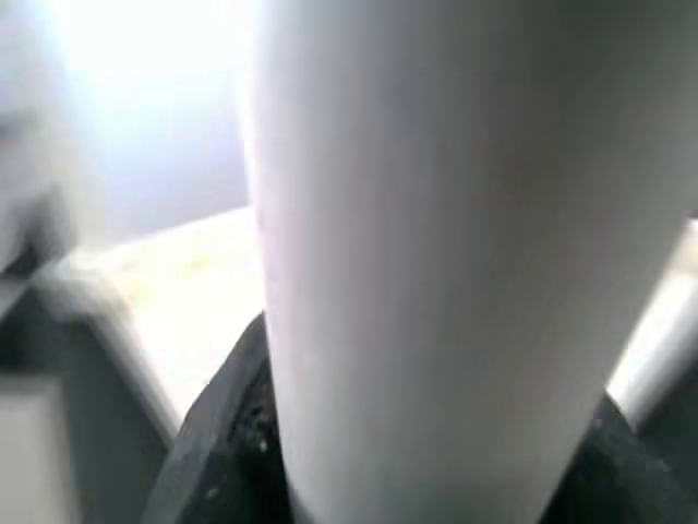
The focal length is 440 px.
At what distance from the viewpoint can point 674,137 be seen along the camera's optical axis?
0.044 meters

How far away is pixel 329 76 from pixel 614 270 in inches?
1.51

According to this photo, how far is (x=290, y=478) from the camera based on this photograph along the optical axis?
0.062 m

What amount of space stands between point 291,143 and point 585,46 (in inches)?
1.17

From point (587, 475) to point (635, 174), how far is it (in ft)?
0.143

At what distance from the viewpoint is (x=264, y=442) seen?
2.44 inches

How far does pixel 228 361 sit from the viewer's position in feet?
0.236

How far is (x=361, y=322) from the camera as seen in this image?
0.054 meters

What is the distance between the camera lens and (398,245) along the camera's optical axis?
0.048 m

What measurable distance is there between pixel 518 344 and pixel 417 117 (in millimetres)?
29

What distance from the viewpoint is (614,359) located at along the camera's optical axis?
6.1 cm

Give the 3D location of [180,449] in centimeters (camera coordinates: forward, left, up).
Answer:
(6.0, 2.3, -2.6)

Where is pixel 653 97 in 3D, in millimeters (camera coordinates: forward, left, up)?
(41, -28, 15)

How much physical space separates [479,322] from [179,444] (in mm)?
44

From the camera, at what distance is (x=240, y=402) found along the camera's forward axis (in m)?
0.063

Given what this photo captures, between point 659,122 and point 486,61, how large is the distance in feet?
0.061

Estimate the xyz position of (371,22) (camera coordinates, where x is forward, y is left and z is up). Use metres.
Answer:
(0.040, -0.002, 0.021)

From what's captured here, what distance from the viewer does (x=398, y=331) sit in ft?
0.173
